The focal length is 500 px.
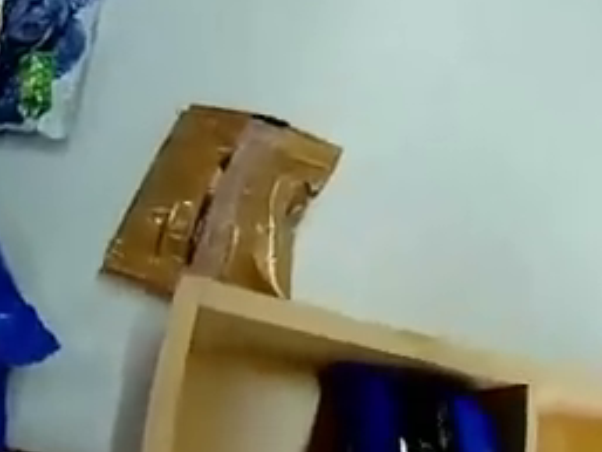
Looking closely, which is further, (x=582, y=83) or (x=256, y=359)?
(x=582, y=83)

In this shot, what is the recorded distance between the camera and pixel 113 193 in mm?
167

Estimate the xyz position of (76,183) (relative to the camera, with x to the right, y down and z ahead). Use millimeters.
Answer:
(-82, -18, 164)

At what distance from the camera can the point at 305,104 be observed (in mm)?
205

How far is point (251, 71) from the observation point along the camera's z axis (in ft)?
0.672

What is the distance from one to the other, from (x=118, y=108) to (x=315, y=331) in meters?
0.121

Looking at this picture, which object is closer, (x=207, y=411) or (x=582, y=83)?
(x=207, y=411)

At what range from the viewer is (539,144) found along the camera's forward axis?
0.792 ft

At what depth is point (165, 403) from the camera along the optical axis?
0.331 ft

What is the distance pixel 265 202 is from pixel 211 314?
0.189 ft

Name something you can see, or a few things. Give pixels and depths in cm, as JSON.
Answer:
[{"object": "flat golden-brown nut packet", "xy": [221, 197], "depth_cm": 16.5}, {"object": "wooden tray", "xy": [209, 408], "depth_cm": 14.1}]

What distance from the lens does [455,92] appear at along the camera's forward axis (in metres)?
0.237

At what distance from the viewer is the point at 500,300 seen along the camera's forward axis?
0.191 m

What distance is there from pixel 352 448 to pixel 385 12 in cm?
21.7

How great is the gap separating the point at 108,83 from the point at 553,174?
0.716 feet

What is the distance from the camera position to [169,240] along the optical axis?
159mm

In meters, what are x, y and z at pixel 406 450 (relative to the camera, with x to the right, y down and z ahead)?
(0.024, 0.056, 0.112)

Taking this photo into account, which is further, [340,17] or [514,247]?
[340,17]
